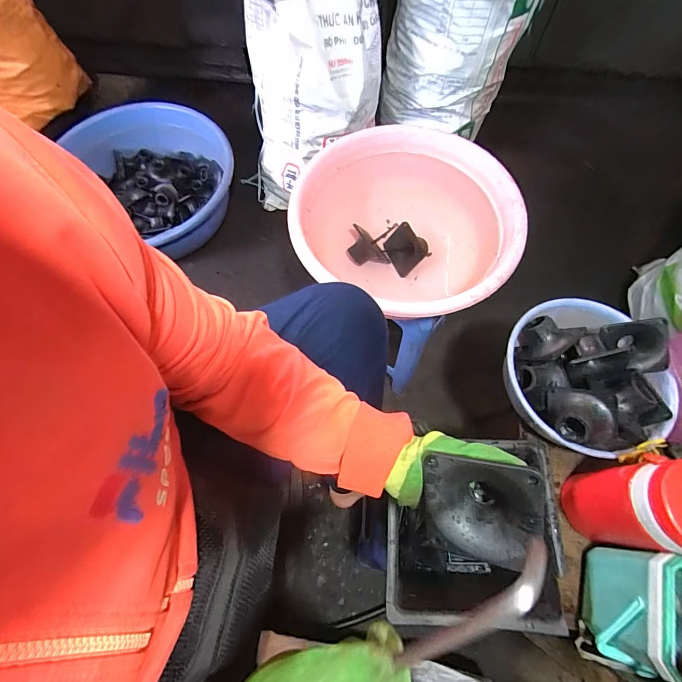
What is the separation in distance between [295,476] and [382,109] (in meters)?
1.33

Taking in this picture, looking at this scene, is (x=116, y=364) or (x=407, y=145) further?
(x=407, y=145)

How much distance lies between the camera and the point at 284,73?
1.01 m

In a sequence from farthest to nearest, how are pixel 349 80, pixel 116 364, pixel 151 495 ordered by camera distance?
pixel 349 80 → pixel 151 495 → pixel 116 364

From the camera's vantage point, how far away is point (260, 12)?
0.93 metres

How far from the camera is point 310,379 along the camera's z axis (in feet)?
1.15

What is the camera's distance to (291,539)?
37.61 inches

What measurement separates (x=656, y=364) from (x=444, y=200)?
0.48 m

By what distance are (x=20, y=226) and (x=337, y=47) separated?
3.627 ft

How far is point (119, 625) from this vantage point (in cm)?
18.0

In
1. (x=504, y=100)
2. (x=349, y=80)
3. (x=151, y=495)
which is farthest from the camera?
(x=504, y=100)

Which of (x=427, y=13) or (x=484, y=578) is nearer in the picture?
(x=484, y=578)

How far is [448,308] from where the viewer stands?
586 mm

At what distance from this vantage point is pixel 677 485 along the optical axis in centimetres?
42.9

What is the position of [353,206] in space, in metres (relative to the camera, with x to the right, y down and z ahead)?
(0.025, -0.280, 0.755)

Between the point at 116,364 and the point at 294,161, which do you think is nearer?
the point at 116,364

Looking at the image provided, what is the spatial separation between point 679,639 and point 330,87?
1.27 metres

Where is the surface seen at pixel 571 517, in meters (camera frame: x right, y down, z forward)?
(0.364, 0.279, 0.573)

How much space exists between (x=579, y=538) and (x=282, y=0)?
4.142ft

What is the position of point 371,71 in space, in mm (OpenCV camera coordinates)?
(92, -815, 1095)

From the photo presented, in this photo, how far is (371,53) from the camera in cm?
106.3

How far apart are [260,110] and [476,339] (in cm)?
103.8

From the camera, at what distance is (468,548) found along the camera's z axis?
12.29 inches
